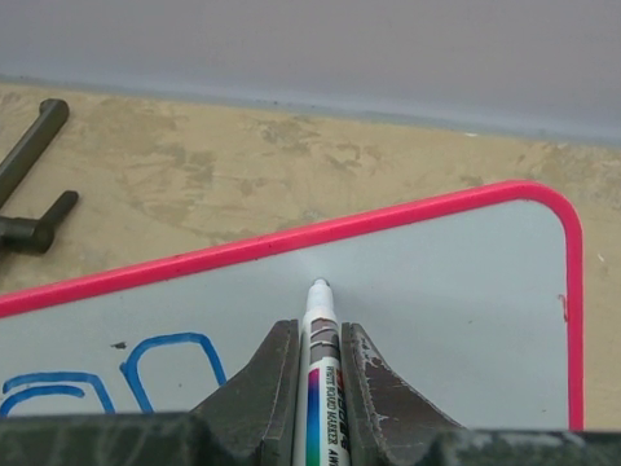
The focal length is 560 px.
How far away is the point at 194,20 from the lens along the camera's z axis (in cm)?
61.2

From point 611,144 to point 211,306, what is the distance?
1.713 ft

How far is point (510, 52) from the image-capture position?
545 millimetres

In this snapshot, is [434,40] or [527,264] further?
[434,40]

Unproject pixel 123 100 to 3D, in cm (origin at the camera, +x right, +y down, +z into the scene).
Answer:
(-21.8, -15.4, 66.4)

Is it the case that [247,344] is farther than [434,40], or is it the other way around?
[434,40]

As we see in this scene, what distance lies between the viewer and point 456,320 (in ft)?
0.652

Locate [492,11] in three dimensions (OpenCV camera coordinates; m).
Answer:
(0.170, -0.207, 0.519)

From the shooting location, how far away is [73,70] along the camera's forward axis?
27.70 inches

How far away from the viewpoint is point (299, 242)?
0.182 metres

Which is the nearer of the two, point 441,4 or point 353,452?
point 353,452

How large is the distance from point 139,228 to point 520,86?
0.406m

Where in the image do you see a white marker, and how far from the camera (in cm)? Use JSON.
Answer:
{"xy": [320, 376], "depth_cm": 11.5}

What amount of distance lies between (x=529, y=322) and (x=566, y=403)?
0.040m

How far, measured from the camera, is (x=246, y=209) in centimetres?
53.9

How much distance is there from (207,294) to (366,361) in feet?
0.285

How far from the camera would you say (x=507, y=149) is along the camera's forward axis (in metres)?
0.562

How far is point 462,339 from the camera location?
0.201 meters
